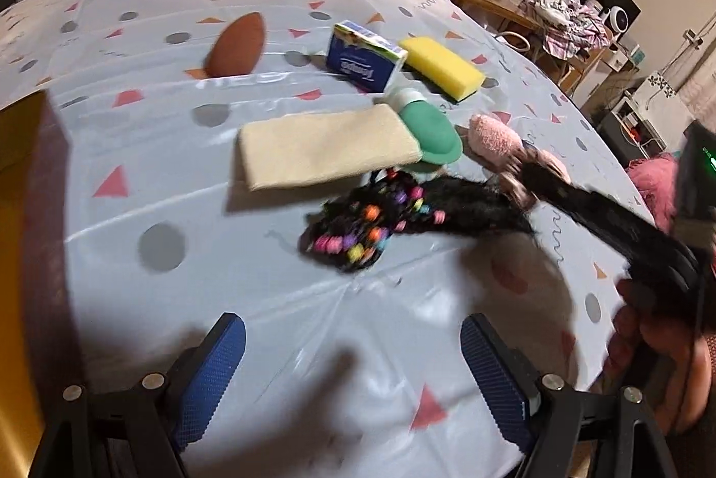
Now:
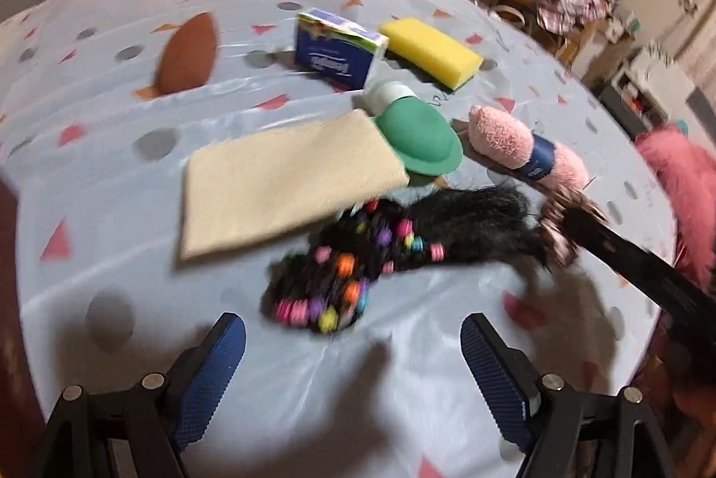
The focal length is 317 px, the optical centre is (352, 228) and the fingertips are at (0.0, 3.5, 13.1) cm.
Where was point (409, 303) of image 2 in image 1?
[416, 257]
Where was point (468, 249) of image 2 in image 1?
[465, 217]
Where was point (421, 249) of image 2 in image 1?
[427, 213]
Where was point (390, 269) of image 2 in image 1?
[401, 227]
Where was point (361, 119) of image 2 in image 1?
[387, 110]
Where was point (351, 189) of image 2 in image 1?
[381, 156]
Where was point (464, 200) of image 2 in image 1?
[463, 184]
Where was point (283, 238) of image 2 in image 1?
[318, 197]
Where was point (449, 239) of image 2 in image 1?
[450, 209]
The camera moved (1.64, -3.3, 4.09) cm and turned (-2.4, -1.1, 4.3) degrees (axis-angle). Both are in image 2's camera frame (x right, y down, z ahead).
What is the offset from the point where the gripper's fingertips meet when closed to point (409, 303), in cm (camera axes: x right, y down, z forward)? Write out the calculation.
In image 1: (416, 257)
Lens distortion: small
Without the rotation = (416, 257) rotated by (2.4, 1.1, -4.3) degrees = (424, 239)
Parallax in y = 239 - 303 = -64 px
Pixels from centre = 239 - 228 = 11 px
Depth = (focal length · move down - pixels from centre · move ahead) / parallax = (317 · (-3.3) - 11 · 4.09) / (-64) = (-1046.1 - 44.99) / (-64) = -1091.09 / (-64) = 17.0 cm
Right of the camera ≈ 3.2 cm
Down from the camera ≈ 4.2 cm
From the fingertips = (right, down, depth) - fingertips = (3.2, 4.2, 17.0) - (0.0, 3.5, 13.1) = (3.2, 0.7, 3.9) cm
If I closed now, would that point be between the fingertips? no
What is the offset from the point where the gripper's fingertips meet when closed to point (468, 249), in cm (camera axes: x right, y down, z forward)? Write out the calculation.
In image 1: (465, 217)
Lens distortion: small
Without the rotation = (465, 217) rotated by (2.4, 1.1, -4.3) degrees = (471, 195)
Parallax in y = 195 - 249 = -54 px
Pixels from centre = 195 - 228 = -33 px
Depth = (focal length · move down - pixels from centre · move ahead) / parallax = (317 · (-3.3) - (-33) · 4.09) / (-54) = (-1046.1 - (-134.97)) / (-54) = -911.13 / (-54) = 16.9 cm
Right of the camera ≈ 6.5 cm
Down from the camera ≈ 1.1 cm
From the fingertips = (right, down, depth) - fingertips = (6.5, 1.1, 16.9) - (0.0, 3.5, 13.1) = (6.5, -2.4, 3.8) cm
If I closed now, would that point be between the fingertips? no
